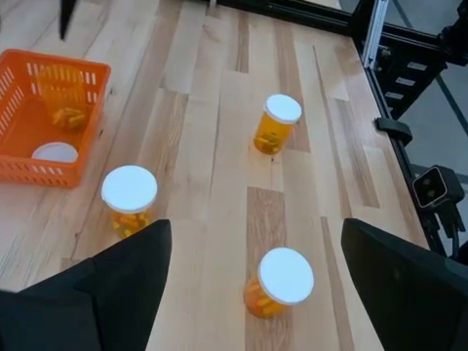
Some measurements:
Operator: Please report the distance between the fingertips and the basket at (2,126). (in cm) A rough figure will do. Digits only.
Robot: 35
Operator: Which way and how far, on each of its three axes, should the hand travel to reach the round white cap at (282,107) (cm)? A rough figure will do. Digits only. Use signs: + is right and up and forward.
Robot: [5, 1, 29]
